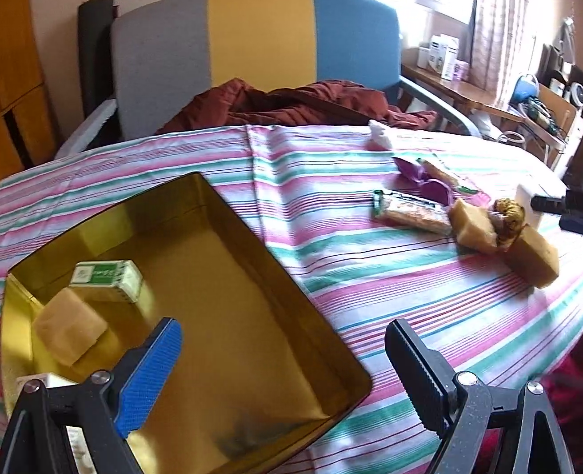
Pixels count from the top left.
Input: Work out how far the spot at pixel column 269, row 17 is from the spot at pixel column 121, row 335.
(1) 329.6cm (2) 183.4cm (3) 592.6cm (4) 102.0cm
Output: 4
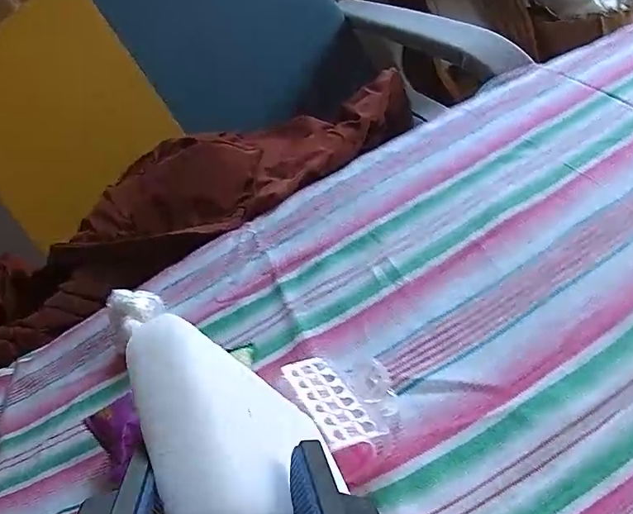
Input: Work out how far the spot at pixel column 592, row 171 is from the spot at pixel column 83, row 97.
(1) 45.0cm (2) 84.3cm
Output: 2
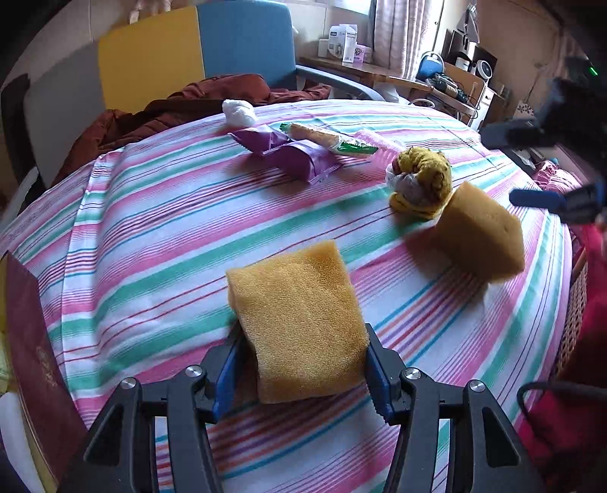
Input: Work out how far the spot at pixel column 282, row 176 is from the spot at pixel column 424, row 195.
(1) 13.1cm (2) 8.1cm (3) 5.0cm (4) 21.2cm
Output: 1
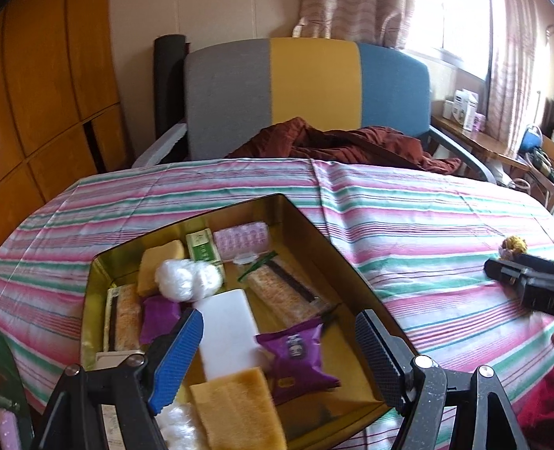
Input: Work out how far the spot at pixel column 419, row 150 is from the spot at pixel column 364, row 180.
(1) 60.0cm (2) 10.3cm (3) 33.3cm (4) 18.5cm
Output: 3
